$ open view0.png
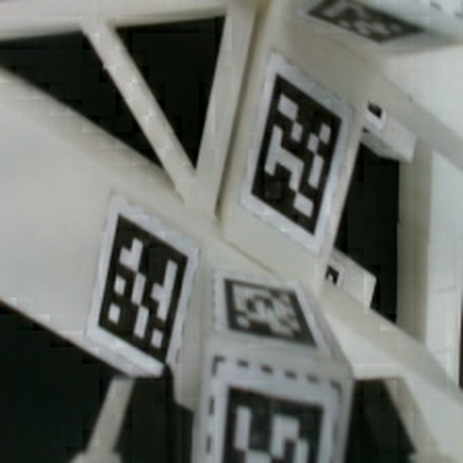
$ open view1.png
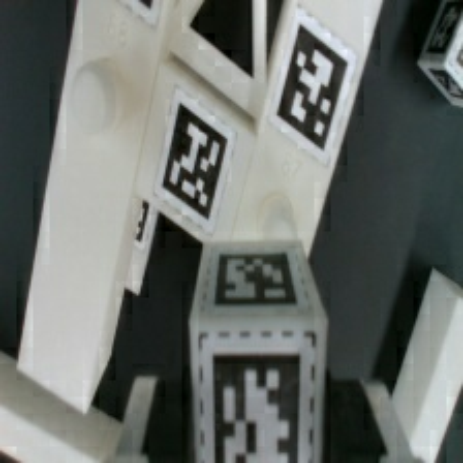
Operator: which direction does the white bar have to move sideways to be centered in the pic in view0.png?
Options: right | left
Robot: right
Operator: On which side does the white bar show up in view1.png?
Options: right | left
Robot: right
